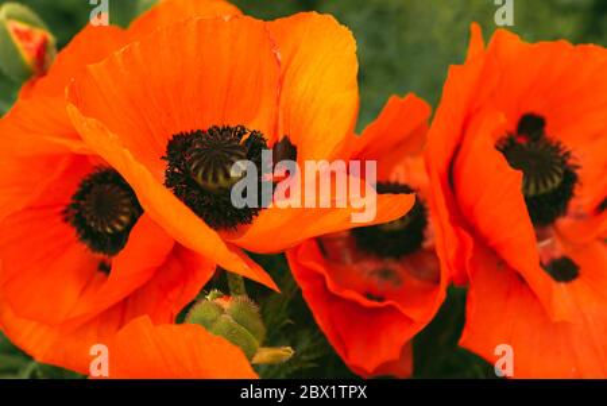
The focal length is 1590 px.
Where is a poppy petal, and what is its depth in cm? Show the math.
Position in the image: (165, 203)
Edge pixels: (68, 108), (275, 286)
Span in the image = √((275 − 68)² + (286 − 108)²) = 273 px
Real span ≈ 8.1 cm
Distance = focal length × real span ÷ span in the image = 1590 × 8.1 ÷ 273 = 47.2 cm
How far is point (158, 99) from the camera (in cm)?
54.2
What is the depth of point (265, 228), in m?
0.483
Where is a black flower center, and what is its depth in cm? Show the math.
Position in the image: (541, 169)
Edge pixels: (522, 118), (557, 217)
Span in the image = √((557 − 522)² + (217 − 118)²) = 105 px
Real span ≈ 3.9 cm
Distance = focal length × real span ÷ span in the image = 1590 × 3.9 ÷ 105 = 59.1 cm
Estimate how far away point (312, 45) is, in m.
0.531
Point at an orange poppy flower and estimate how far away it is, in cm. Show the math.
Position in the image: (225, 124)
Edge pixels: (72, 119), (412, 197)
Span in the image = √((412 − 72)² + (197 − 119)²) = 349 px
Real span ≈ 11.7 cm
Distance = focal length × real span ÷ span in the image = 1590 × 11.7 ÷ 349 = 53.3 cm
